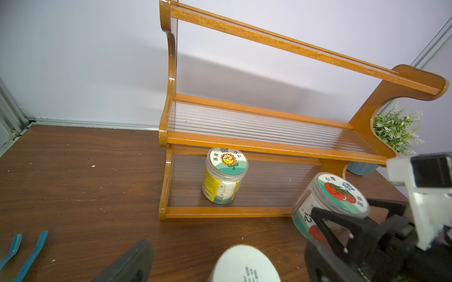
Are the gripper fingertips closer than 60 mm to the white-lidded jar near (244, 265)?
no

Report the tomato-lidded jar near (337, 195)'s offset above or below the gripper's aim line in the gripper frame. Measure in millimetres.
85 mm down

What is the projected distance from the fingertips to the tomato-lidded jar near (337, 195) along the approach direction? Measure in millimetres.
136 mm

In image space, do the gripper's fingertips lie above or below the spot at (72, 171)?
below

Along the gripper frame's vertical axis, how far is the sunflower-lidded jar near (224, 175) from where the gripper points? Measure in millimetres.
78 mm down

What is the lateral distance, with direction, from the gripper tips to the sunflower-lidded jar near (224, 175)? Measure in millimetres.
3 mm left

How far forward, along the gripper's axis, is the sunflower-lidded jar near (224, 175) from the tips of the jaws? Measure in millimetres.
176 mm

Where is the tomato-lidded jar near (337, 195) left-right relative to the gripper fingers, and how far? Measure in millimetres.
180 mm right

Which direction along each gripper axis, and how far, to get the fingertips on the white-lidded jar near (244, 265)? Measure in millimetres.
22 mm right; 111 mm down; 50 mm forward

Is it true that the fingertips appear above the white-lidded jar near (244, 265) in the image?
yes

